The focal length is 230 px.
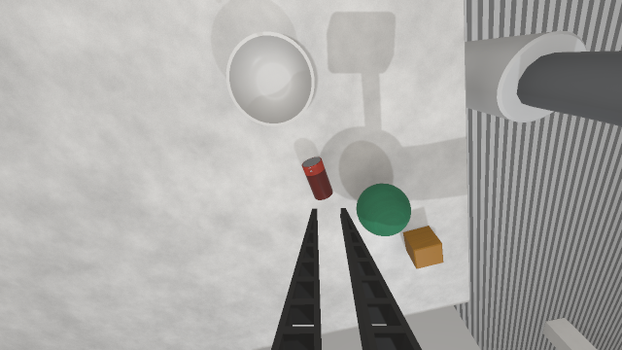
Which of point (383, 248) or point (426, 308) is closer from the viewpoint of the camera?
point (383, 248)

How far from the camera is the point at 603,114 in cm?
17.6

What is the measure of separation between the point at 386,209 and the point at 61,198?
0.426 meters

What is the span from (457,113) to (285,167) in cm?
22.0

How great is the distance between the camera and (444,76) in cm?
25.3

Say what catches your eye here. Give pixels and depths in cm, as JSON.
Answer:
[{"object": "bowl", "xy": [270, 79], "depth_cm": 24.5}, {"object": "ball", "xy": [383, 209], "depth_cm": 26.0}, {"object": "battery", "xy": [317, 178], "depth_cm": 27.7}, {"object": "block", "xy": [423, 247], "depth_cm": 31.7}]

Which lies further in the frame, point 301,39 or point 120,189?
point 120,189

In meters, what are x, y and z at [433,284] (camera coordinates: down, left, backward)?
(0.198, -0.222, -0.411)

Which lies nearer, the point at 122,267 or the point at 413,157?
the point at 413,157

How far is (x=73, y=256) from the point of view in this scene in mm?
354

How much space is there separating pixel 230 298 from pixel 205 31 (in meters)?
0.413

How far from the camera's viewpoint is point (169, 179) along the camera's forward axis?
0.983 ft

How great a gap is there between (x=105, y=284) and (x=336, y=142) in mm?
452

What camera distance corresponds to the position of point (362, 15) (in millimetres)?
225

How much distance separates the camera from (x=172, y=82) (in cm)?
24.7

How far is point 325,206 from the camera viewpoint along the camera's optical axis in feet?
1.073

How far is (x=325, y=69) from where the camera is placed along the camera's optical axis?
24.6 centimetres

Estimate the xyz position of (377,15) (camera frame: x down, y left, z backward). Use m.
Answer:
(-0.159, -0.066, -0.226)
